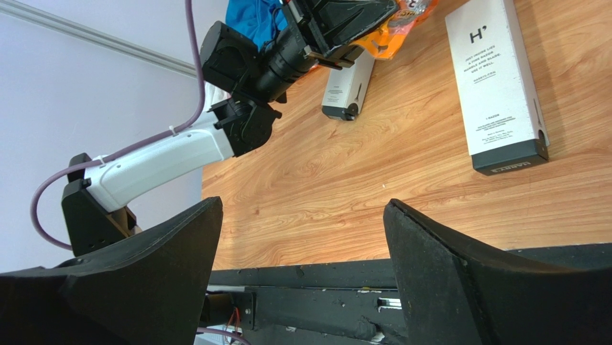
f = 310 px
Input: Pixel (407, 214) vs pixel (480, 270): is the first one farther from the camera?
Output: yes
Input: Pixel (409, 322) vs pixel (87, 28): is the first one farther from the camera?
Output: no
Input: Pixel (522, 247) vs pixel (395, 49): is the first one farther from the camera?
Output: no
